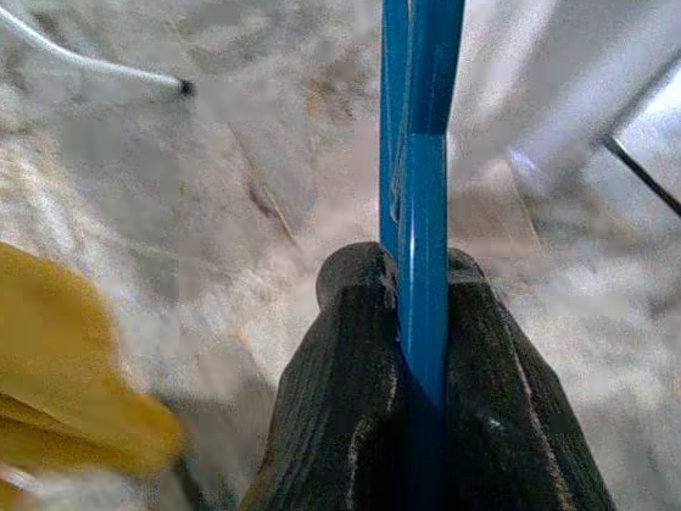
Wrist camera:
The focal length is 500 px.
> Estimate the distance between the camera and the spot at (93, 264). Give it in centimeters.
~80.2 centimeters
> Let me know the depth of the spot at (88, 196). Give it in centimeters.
~85.7 centimeters
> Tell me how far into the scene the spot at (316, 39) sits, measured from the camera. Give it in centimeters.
~107.0 centimeters
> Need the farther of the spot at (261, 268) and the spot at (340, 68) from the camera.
the spot at (340, 68)
